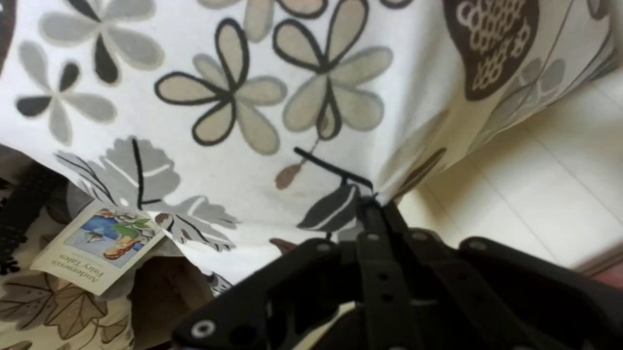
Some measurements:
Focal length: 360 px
[request] Given 20 centimeters, is the point at (320, 158) nearer the camera than that? True or false?
[reply] True
[request] Can you estimate how far the booklet at (102, 243) is from the point at (320, 158)? Measure in centimeters.
[reply] Approximately 60.9 centimeters
[request] Estimate how far the point at (32, 320) lies from the point at (410, 52) in the physical scene. Measure in centimeters.
[reply] Approximately 75.9 centimeters
[request] Which is further into the scene, the booklet at (102, 243) or the point at (305, 247)?
[reply] The booklet at (102, 243)
[request] From the camera, how far is the point at (410, 52)? Measure in centimeters.
[reply] Approximately 12.5 centimeters
[request] From where this photo was taken, how far away is the point at (32, 320)? Measure in centimeters.
[reply] Approximately 60.7 centimeters
[request] does the camera sit more than 20 centimeters from the point at (528, 263)
True or false?
[reply] False
[request] What's the depth of the point at (291, 118) in this frame? Measure in centimeters.
[reply] Approximately 14.4 centimeters
